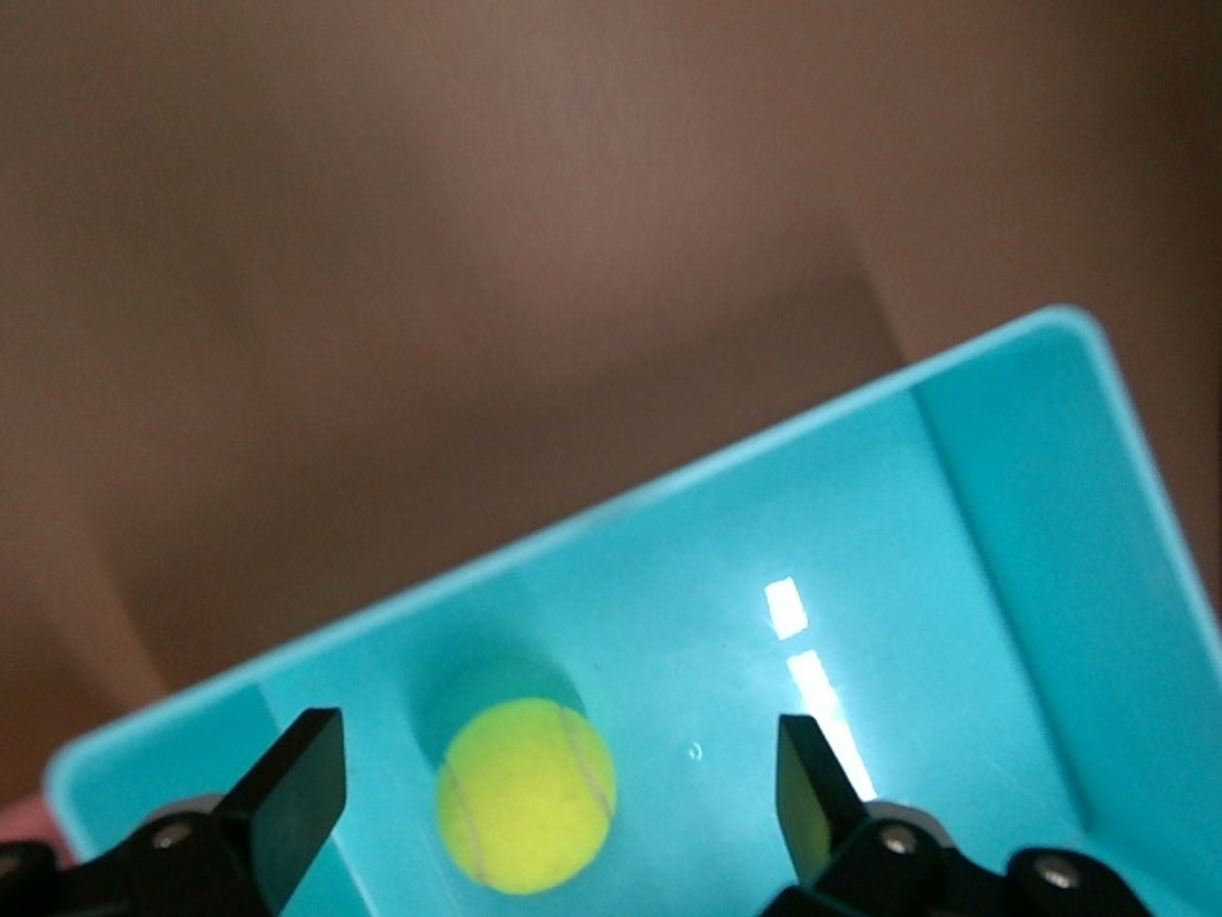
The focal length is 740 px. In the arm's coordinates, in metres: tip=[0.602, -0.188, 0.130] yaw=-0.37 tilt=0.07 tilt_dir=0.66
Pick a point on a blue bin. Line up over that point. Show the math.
Blue bin: at (940, 564)
Spot straight below the gripper: (572, 597)
Offset right in the image ≈ 0.145 m
Offset up in the image ≈ 0.010 m
Image right, in the arm's axes = (cos(yaw), sin(yaw)) = (cos(-0.37), sin(-0.37)) = (0.932, -0.362)
Image up, in the arm's axes = (-sin(yaw), cos(yaw)) = (0.362, 0.932)
Move = offset right × image right + offset up × image up = 0.145 × (0.932, -0.362) + 0.010 × (0.362, 0.932) = (0.139, -0.043) m
Goal = tip + move = (0.602, -0.188) + (0.139, -0.043) = (0.741, -0.231) m
Length of the move = √(0.139² + (-0.043)²) = 0.145 m
Lined up to begin with (within 0.02 m)? 0.145 ≥ 0.02, so no
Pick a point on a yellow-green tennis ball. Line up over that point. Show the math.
Yellow-green tennis ball: at (527, 772)
Spot straight below the gripper: (572, 597)
Offset right in the image ≈ -0.017 m
Offset up in the image ≈ -0.057 m
Image right, in the arm's axes = (cos(yaw), sin(yaw)) = (cos(-0.37), sin(-0.37)) = (0.932, -0.362)
Image up, in the arm's axes = (-sin(yaw), cos(yaw)) = (0.362, 0.932)
Move = offset right × image right + offset up × image up = -0.017 × (0.932, -0.362) + (-0.057) × (0.362, 0.932) = (-0.036, -0.047) m
Goal = tip + move = (0.602, -0.188) + (-0.036, -0.047) = (0.566, -0.235) m
Length of the move = √((-0.036)² + (-0.047)²) = 0.059 m
Lined up to begin with (within 0.02 m)? 0.059 ≥ 0.02, so no
